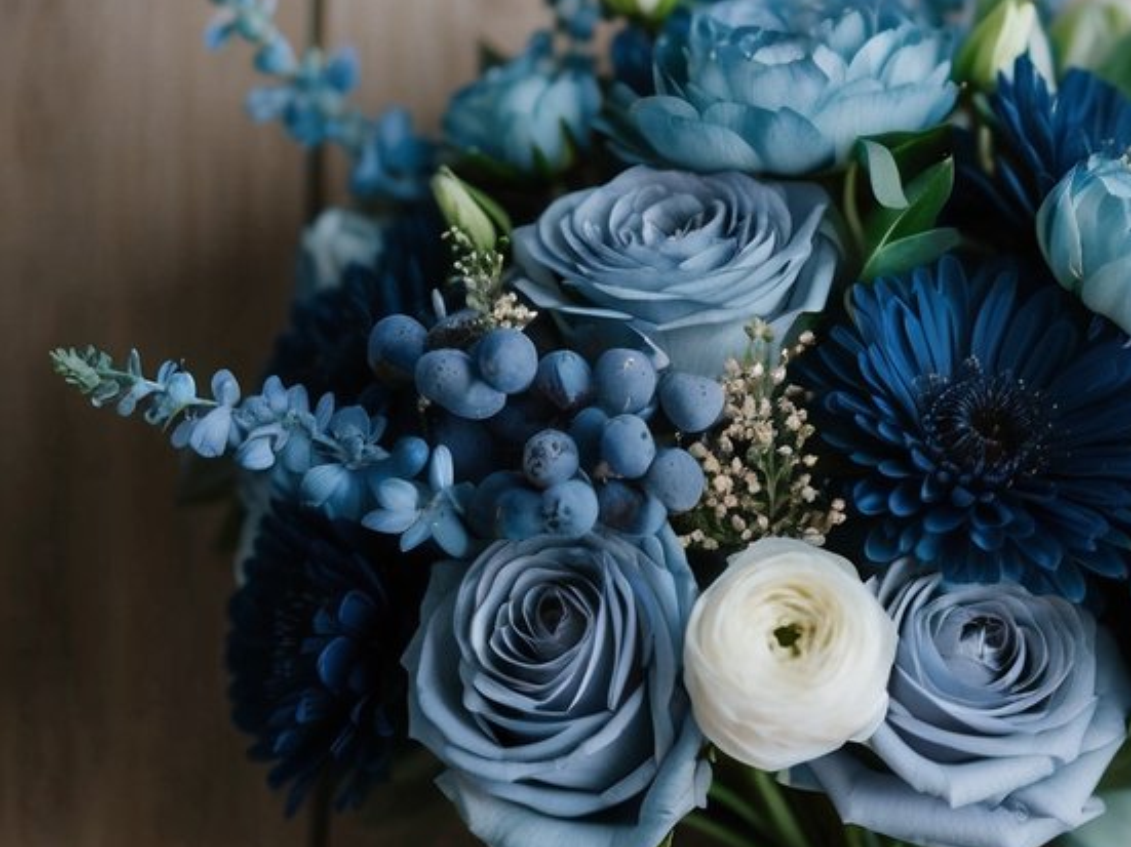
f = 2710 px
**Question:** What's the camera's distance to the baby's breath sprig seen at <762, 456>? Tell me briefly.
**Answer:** About 52.3 centimetres from the camera.

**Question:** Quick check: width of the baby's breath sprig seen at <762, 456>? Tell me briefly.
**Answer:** Looks like 2.4 centimetres.

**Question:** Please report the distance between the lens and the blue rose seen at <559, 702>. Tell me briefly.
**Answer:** It's about 51.5 centimetres away.

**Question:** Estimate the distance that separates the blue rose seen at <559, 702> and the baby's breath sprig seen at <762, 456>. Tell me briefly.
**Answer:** Roughly 6.1 centimetres in a straight line.

